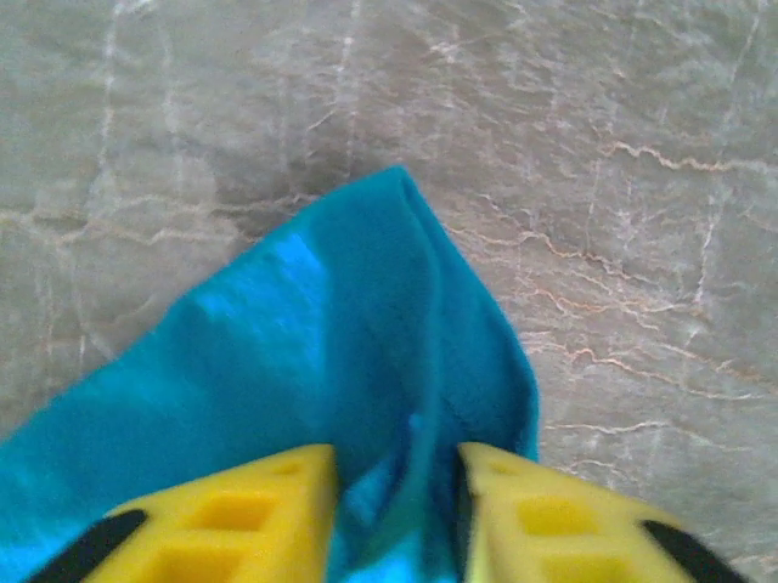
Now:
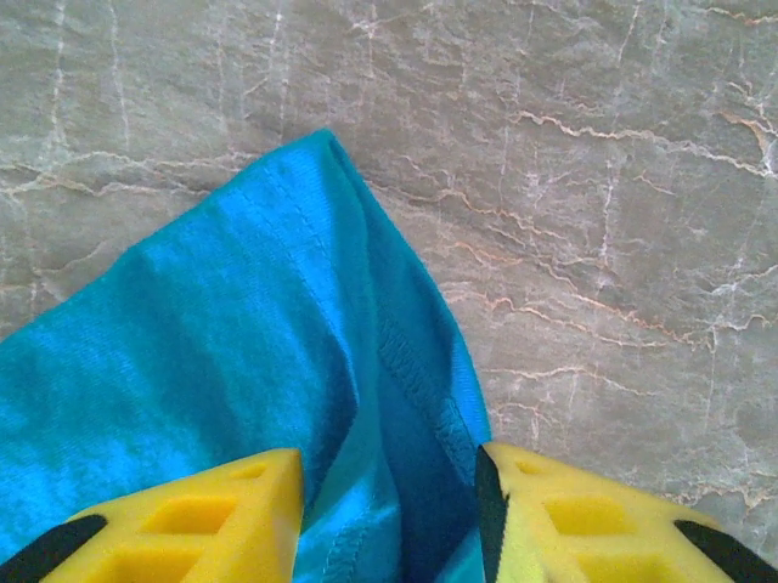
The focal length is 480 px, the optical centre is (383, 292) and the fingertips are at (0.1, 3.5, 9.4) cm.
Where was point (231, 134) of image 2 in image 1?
[293, 174]
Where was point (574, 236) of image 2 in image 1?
[666, 280]
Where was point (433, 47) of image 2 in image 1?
[520, 71]
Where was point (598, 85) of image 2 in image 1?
[705, 110]
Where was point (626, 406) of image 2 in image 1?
[712, 463]
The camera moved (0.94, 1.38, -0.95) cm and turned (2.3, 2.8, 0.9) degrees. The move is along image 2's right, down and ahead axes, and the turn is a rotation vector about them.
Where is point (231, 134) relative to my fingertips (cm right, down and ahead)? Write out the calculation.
In image 1: (293, 174)
Lens distortion: small
Corrected for the turn = (293, 174) rotated by (-2.3, -2.8, -0.9) degrees = (268, 195)
Disparity in y = 195 − 134 = 61 px
Pixels from centre = 195 − 292 = -97 px
Depth = (focal length × move down − pixels from centre × move ahead) ÷ disparity = (480 × 1.38 − (-97) × (-0.95)) ÷ 61 = (662.4 − 92.15) ÷ 61 = 570.25 ÷ 61 = 9.3 cm
Right of the camera = (x − centre x) × depth ÷ focal length = (231 − 383) × 9.3 ÷ 480 = -2.9 cm
Down from the camera = (y − centre y) × depth ÷ focal length = (134 − 292) × 9.3 ÷ 480 = -3.1 cm
Offset = (right, down, depth) − fingertips = (-2.9, -3.1, 9.3) − (0.1, 3.5, 9.4) = (-3.0, -6.6, -0.1) cm
If I closed now, would that point be between the fingertips? no
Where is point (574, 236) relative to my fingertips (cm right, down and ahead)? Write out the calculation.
In image 1: (666, 280)
Lens distortion: small
Corrected for the turn = (666, 280) rotated by (-2.3, -2.8, -0.9) degrees = (635, 295)
Disparity in x = 635 − 574 = 61 px
Pixels from centre = 635 − 383 = 252 px
Depth = (focal length × move right − pixels from centre × move ahead) ÷ disparity = (480 × 0.94 − 252 × (-0.95)) ÷ 61 = (451.2 − (-239.4)) ÷ 61 = 690.6 ÷ 61 = 11.3 cm
Right of the camera = (x − centre x) × depth ÷ focal length = (574 − 383) × 11.3 ÷ 480 = 4.5 cm
Down from the camera = (y − centre y) × depth ÷ focal length = (236 − 292) × 11.3 ÷ 480 = -1.3 cm
Offset = (right, down, depth) − fingertips = (4.5, -1.3, 11.3) − (0.1, 3.5, 9.4) = (4.4, -4.8, 1.9) cm
If I closed now, would that point be between the fingertips? no
